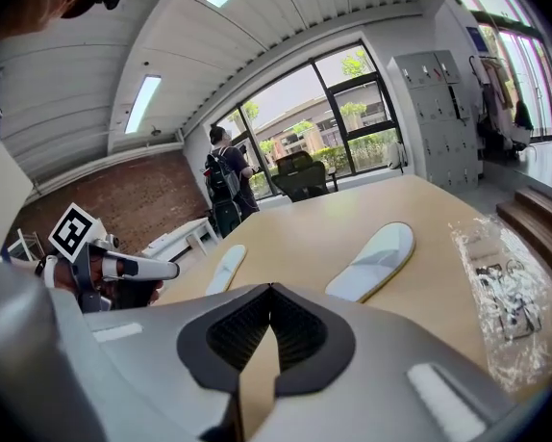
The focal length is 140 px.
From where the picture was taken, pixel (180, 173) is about 316.1 centimeters away.
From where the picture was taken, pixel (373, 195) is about 53.2 centimeters away.
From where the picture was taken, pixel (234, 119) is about 263.6 centimeters away.
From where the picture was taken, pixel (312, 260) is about 35.8 centimeters away.
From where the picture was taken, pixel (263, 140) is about 269.0 centimeters away.
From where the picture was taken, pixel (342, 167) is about 235.4 centimeters away.
